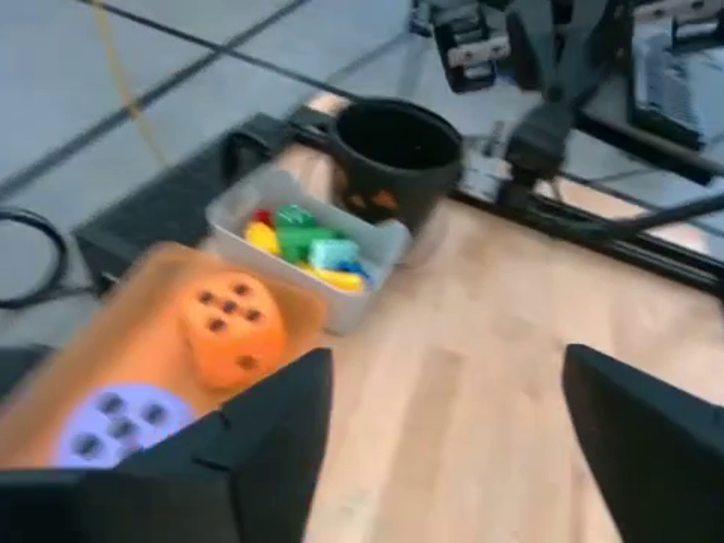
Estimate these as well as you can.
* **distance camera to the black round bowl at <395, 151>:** 27.3in
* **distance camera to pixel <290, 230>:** 22.4in
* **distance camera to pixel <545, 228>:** 29.4in
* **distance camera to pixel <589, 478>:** 19.0in
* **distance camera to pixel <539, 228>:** 29.5in
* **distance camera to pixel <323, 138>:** 31.4in
